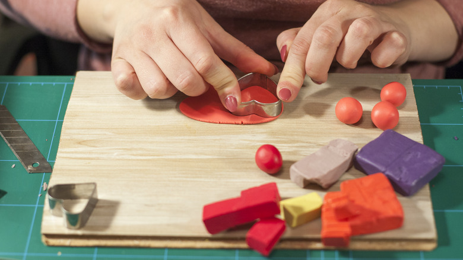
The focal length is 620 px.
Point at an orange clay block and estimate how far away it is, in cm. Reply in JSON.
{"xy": [361, 209], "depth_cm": 43.3}
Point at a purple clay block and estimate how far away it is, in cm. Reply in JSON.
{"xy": [400, 161], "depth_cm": 46.3}
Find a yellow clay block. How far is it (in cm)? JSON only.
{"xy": [301, 209], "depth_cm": 44.0}
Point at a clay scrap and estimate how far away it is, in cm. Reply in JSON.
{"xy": [324, 164], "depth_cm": 46.2}
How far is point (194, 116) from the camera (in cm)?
52.4
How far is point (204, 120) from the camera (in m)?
0.520
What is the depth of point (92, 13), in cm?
59.5
